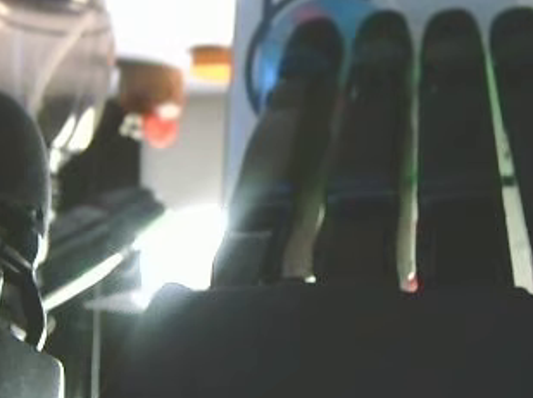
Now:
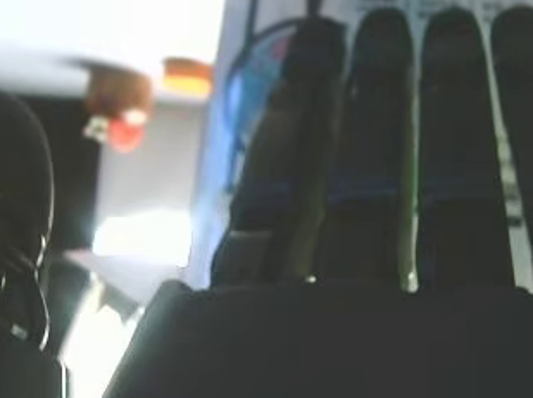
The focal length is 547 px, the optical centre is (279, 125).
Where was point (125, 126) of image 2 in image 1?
[159, 122]
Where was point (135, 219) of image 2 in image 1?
[176, 217]
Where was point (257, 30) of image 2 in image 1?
out of view
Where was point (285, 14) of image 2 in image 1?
out of view
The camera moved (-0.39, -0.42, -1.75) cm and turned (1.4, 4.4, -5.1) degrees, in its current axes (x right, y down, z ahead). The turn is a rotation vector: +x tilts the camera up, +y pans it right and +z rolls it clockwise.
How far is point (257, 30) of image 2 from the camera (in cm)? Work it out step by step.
In image 1: out of view, so can't triangulate
Depth by eye ≈ 21.8 cm
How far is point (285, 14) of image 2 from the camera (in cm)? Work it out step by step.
In image 1: out of view, so can't triangulate
Depth by eye ≈ 21.7 cm
